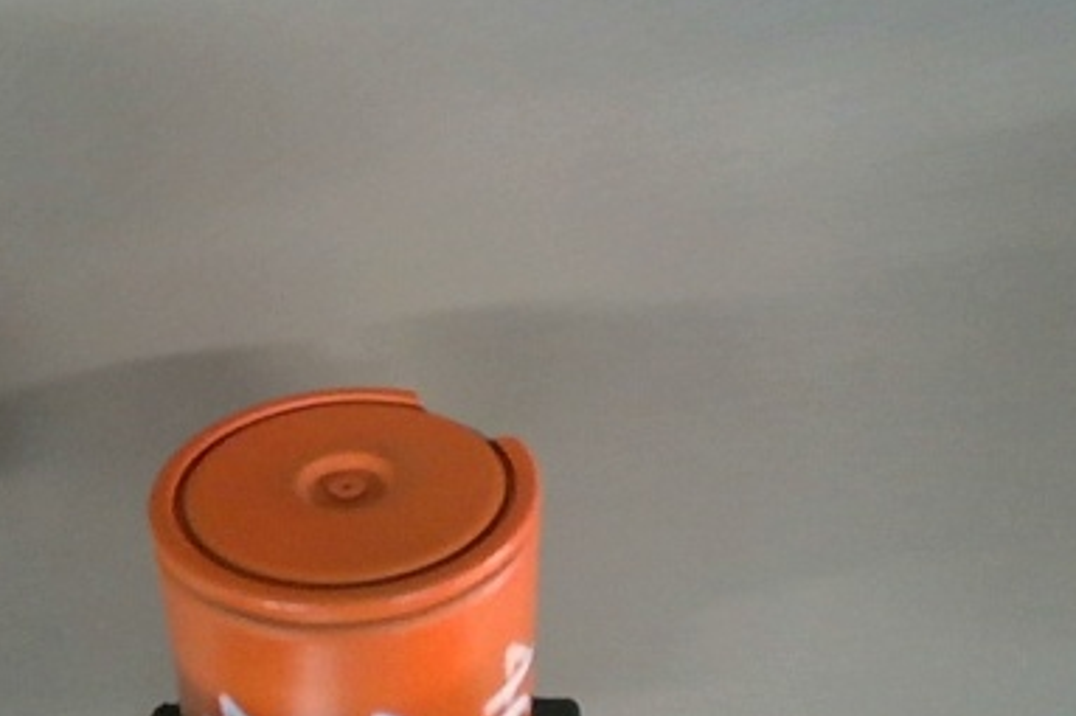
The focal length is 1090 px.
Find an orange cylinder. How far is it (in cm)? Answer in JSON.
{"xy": [344, 534], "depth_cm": 12.1}
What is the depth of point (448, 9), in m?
0.164
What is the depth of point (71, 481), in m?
0.186
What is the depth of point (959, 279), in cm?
19.5
